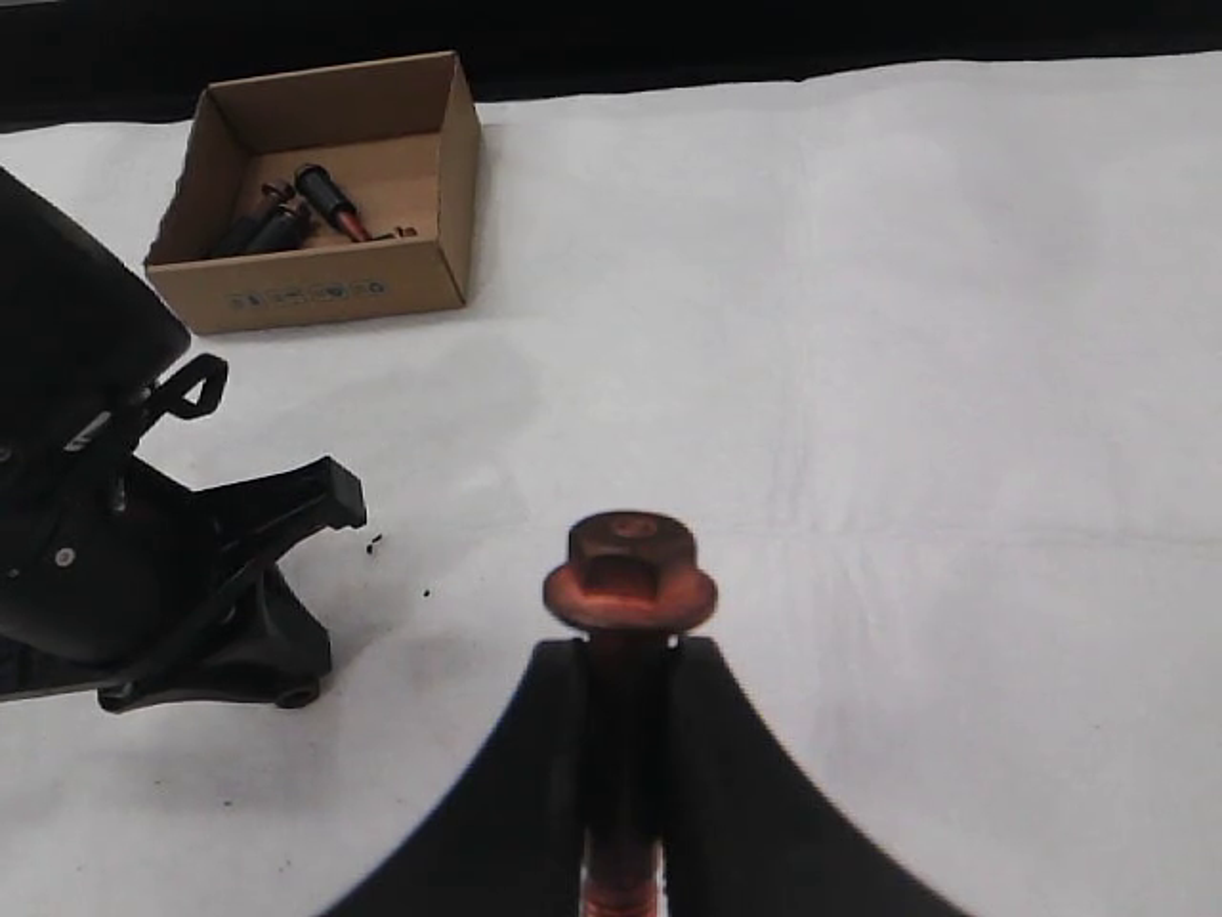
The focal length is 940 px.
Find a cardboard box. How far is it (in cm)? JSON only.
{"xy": [392, 125], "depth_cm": 55.3}
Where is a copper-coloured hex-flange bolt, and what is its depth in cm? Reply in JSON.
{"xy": [631, 587], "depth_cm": 10.1}
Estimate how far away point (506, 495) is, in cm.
42.3
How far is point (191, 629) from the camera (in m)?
0.286
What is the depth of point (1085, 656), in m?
0.356
